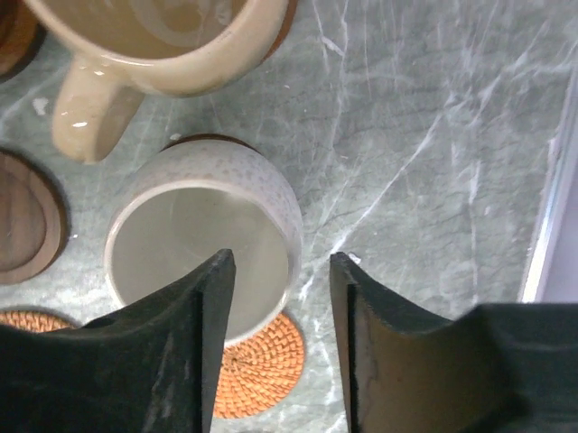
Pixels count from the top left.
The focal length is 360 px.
**In gripper-forward terms, how far away is the tan-brown cup at (187,65) from the tips, in cm? Round it.**
roughly 4 cm

**How far must the arm move sideways so the gripper is aligned with the tan-brown cup at (187,65), in cm? Round it.**
3 cm to the left

**Is the cream speckled ceramic mug at (208,196) to the gripper's left or to its right?**
left

**Must the jaws be moved left so they line up with the dark round wooden coaster at (32,218)? (Y/N)**
Y

**How much further along its pointing direction must the tool tip go to reach the level of the dark round wooden coaster at (32,218), in cm? Round it.**
roughly 5 cm

